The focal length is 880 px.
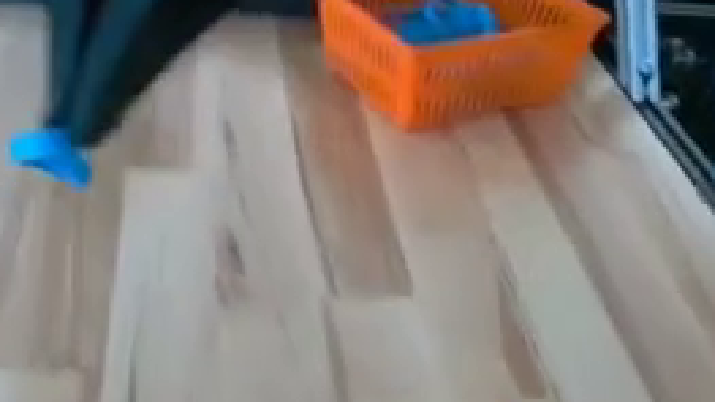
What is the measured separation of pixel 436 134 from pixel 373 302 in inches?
6.42

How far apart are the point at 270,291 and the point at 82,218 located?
0.100 m

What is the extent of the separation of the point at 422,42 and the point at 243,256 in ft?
0.701

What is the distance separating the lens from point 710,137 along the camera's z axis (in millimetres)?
722

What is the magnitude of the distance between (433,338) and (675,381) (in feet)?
0.341

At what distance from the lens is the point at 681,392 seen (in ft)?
1.174

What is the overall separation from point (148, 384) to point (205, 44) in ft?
0.997

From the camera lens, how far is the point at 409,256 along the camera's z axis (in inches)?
16.46

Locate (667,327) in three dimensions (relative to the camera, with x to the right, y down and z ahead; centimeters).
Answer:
(14.1, 5.8, 39.4)

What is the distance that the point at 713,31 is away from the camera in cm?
68.1

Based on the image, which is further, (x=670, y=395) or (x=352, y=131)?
(x=352, y=131)

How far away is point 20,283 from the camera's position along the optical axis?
373mm

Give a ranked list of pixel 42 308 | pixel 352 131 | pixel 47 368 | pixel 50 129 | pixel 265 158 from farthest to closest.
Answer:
pixel 352 131, pixel 265 158, pixel 42 308, pixel 47 368, pixel 50 129

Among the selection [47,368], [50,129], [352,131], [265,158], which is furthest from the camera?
[352,131]

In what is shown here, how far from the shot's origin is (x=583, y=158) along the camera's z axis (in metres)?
0.514

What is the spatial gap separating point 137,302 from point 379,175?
0.523 feet

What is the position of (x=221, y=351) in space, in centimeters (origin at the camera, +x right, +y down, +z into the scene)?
(-5.5, 6.1, 35.1)

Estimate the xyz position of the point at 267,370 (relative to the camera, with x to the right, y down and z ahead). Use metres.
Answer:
(-0.035, 0.068, 0.345)

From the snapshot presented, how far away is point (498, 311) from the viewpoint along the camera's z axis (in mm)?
391

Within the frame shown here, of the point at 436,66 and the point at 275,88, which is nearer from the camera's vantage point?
the point at 436,66

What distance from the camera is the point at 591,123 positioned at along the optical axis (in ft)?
1.810

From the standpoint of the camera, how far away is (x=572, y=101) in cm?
57.5

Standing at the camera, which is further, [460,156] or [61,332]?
[460,156]
